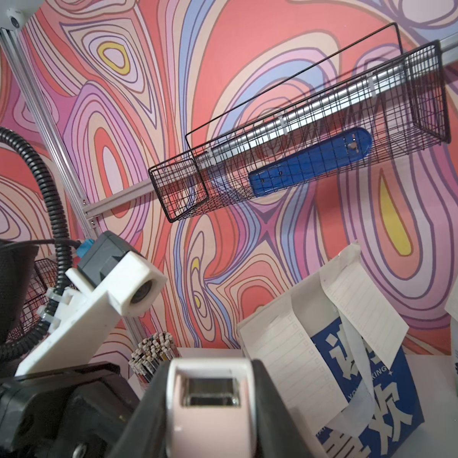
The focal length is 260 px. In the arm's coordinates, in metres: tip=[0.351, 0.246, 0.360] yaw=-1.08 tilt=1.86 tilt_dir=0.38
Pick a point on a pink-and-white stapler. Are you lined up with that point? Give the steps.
Pink-and-white stapler: pixel (208, 416)
Spot straight below the gripper: (215, 374)
Offset right in the picture ≈ -0.003 m
Offset up in the picture ≈ -0.014 m
Picture right, in the arm's axes = (cos(yaw), sin(yaw)) = (cos(-1.08), sin(-1.08)) = (0.471, -0.882)
Picture up, in the arm's axes = (-sin(yaw), cos(yaw)) = (0.882, 0.471)
Move = offset right × picture right + offset up × picture up = -0.003 × (0.471, -0.882) + (-0.014) × (0.882, 0.471) = (-0.014, -0.004) m
Goal = tip + move = (0.351, 0.246) + (-0.014, -0.004) = (0.337, 0.242) m
Distance to move = √((-0.014)² + (-0.004)²) = 0.015 m
Lined up (within 0.02 m)? 0.015 < 0.02, so yes
